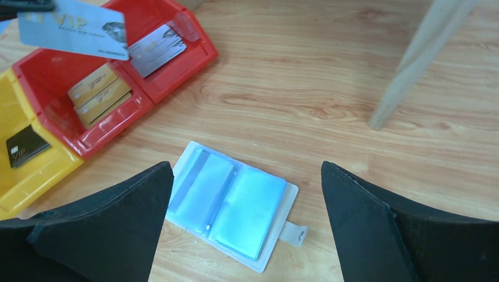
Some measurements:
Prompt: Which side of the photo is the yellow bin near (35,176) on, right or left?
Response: Left

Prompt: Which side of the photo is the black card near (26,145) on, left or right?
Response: Left

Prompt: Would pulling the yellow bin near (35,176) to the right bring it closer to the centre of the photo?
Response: Yes

